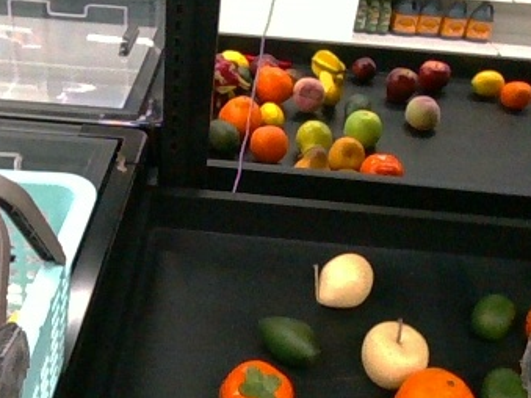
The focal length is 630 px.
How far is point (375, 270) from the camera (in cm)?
101.1
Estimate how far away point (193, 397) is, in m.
0.776
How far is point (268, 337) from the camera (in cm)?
83.4
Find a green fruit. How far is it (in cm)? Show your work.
Pixel: (288, 337)
Endpoints: (282, 317), (299, 367)
Apparent size = sqrt((299 - 282)**2 + (367 - 317)**2) = 53 px
Real size ~ 6.9 cm
Distance = focal length * real size / apparent size = 630 * 6.9 / 53 = 82.0 cm
